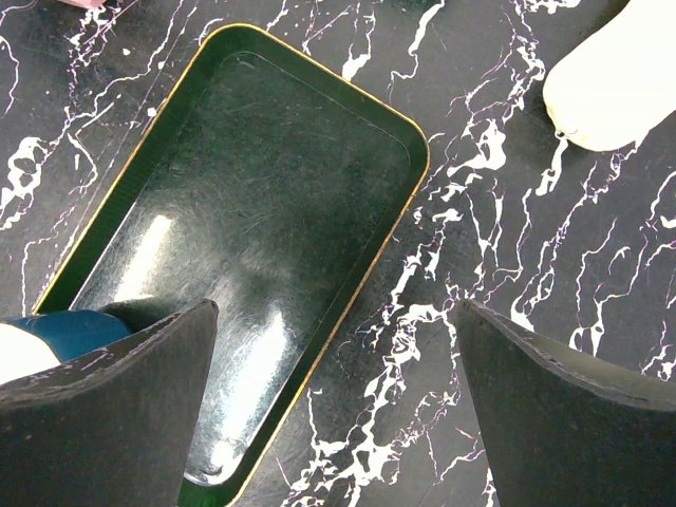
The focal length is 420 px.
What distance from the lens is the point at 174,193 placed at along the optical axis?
0.302 meters

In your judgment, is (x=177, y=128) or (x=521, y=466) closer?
(x=521, y=466)

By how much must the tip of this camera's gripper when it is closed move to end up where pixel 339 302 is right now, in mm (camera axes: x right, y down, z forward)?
(0, 13, 153)

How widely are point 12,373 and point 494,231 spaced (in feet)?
1.017

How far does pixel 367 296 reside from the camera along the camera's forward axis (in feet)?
1.030

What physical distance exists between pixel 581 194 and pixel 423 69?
0.162m

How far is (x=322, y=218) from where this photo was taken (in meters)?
0.310

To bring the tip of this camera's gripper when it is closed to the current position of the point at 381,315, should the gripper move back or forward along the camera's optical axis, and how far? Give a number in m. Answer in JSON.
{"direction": "forward", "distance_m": 0.165}

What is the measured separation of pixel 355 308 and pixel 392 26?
0.222m

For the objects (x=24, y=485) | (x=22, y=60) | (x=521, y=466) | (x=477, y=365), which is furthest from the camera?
(x=22, y=60)

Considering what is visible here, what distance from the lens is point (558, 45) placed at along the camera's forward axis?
0.333 meters

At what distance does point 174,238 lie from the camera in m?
0.301

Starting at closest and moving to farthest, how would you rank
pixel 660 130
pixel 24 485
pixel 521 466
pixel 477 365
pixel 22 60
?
pixel 24 485
pixel 521 466
pixel 477 365
pixel 22 60
pixel 660 130

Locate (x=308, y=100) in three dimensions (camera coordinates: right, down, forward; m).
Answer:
(-0.025, -0.118, 0.311)

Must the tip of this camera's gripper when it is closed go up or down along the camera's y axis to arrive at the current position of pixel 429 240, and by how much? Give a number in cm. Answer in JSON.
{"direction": "up", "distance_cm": 3.3}

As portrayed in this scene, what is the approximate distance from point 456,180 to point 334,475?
0.244m

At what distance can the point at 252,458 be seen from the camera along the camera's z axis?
0.289 m

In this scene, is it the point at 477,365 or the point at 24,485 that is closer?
the point at 24,485

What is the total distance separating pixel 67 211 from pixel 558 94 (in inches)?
14.50

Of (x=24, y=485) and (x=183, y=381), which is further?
(x=183, y=381)

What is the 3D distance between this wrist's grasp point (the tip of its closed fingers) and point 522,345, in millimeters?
68

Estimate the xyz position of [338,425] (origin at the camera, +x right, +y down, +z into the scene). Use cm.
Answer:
(-0.3, 12.5, 31.0)

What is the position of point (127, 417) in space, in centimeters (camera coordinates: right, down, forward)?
(-4.5, 3.4, 8.7)

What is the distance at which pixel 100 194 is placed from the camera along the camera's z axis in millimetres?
300

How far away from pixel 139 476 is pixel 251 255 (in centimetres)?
22.0

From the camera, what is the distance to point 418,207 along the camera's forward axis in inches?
12.55

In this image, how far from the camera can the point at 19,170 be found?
0.971 feet
